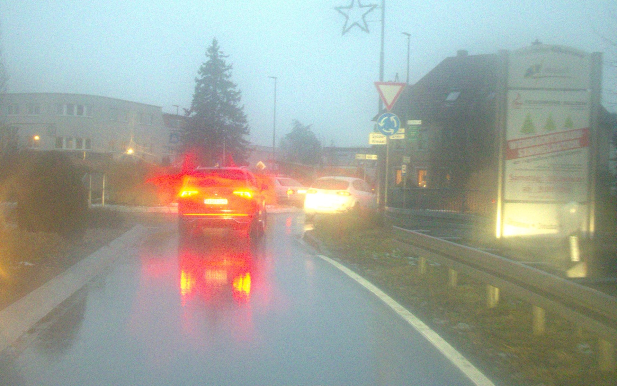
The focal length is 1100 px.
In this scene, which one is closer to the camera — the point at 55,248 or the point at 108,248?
the point at 55,248

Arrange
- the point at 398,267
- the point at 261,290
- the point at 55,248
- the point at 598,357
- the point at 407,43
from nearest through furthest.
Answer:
the point at 598,357
the point at 55,248
the point at 398,267
the point at 261,290
the point at 407,43

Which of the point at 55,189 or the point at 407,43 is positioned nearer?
the point at 55,189

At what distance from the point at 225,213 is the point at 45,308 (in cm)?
1276

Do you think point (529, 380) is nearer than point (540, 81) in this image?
Yes

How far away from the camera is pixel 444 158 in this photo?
27.6m

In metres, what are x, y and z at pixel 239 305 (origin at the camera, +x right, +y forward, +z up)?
(-1.48, 24.34, -2.55)

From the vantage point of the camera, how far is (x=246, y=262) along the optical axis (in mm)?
24351

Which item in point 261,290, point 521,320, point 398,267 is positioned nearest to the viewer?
point 521,320

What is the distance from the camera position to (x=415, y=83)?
2759cm

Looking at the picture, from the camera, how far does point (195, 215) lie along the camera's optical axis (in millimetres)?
24422

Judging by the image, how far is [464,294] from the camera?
13.9 meters

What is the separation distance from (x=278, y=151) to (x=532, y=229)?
64.4 metres

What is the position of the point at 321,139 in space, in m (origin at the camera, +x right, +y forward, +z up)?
(0.37, 27.76, 1.24)

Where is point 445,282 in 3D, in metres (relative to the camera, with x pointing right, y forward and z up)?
(1.97, 15.54, -1.31)

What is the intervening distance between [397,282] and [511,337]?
211 inches

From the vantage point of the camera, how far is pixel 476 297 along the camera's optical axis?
13.6m

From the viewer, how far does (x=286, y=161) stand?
76.9 metres

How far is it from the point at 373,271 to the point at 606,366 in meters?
8.68

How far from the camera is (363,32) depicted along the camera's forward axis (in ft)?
90.1

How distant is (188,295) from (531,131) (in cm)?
1295

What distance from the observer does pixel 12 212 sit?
12003 millimetres

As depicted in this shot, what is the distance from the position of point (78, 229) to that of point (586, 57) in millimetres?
10227
